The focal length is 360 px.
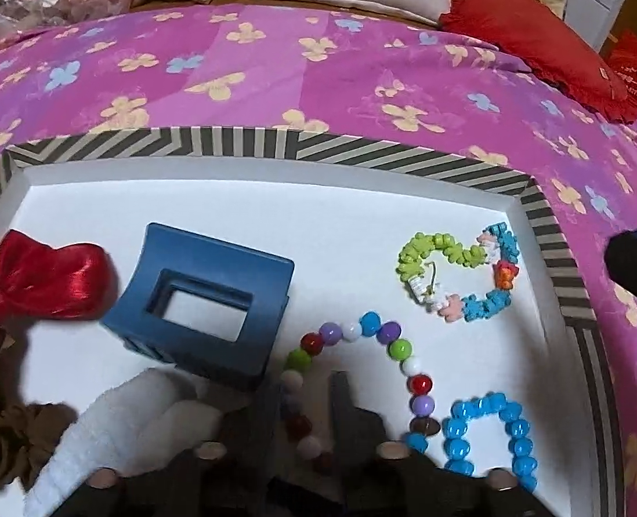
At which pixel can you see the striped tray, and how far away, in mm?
[246,142], 176 mm

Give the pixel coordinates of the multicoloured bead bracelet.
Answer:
[385, 334]

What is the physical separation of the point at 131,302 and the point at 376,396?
106 millimetres

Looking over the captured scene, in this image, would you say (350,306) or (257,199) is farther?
(257,199)

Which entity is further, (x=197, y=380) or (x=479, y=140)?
(x=479, y=140)

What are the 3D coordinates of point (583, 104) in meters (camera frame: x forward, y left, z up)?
(0.424, -0.432, 0.264)

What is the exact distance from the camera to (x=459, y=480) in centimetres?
6.3

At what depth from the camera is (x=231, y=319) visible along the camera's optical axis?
0.151 m

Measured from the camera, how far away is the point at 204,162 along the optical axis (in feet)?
0.603

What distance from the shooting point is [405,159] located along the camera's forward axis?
0.188m

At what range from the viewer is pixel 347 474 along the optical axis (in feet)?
0.224

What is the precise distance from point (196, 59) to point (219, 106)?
116mm

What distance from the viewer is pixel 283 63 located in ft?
0.880

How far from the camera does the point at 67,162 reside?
6.64 inches

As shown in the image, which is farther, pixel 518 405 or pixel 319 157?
pixel 319 157

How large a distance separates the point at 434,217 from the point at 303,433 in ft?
0.465

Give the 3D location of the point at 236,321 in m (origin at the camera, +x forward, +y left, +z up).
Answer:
(0.150, 0.036, -0.027)

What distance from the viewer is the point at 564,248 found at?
0.164m

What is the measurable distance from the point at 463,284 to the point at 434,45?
0.285 metres
